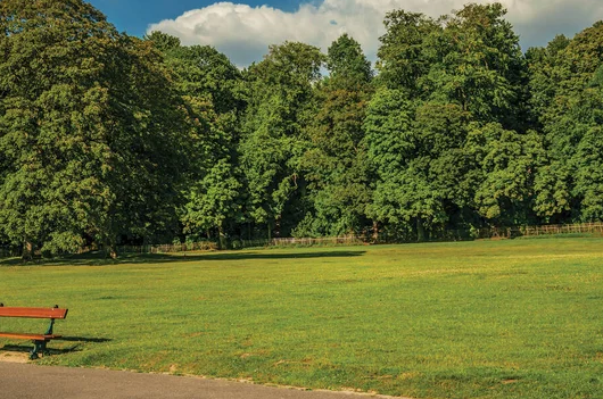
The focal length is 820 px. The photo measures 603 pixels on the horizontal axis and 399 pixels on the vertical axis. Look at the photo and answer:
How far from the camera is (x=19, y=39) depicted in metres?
56.3

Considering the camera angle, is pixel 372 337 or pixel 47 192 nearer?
pixel 372 337

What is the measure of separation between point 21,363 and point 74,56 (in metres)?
43.7

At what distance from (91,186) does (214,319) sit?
33.0m

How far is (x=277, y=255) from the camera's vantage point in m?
73.0

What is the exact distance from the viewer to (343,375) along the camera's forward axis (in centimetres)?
1302

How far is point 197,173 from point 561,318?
4764 cm

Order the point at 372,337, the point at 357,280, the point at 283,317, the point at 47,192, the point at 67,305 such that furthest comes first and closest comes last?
the point at 47,192, the point at 357,280, the point at 67,305, the point at 283,317, the point at 372,337

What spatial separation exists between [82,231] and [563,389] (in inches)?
2181

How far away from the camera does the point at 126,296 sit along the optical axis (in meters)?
30.7

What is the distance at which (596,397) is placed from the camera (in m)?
10.8

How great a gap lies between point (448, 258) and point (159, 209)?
2146cm

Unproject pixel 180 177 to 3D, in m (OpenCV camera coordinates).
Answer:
(-9.07, -1.62, 61.41)

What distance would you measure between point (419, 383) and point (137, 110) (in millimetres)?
48422

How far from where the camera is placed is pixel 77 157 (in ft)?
178

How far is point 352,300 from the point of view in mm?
25826

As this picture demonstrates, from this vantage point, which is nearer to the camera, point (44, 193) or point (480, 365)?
point (480, 365)

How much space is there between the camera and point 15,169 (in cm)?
6004

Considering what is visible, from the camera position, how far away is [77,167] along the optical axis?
53.7 metres

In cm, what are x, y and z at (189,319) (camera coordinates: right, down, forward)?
(-299, 322, 2189)

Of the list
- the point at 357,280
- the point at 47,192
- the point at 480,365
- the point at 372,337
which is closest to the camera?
the point at 480,365

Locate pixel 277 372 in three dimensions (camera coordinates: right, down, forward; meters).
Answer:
(-0.41, 2.90, 13.75)

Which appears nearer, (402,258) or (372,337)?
(372,337)
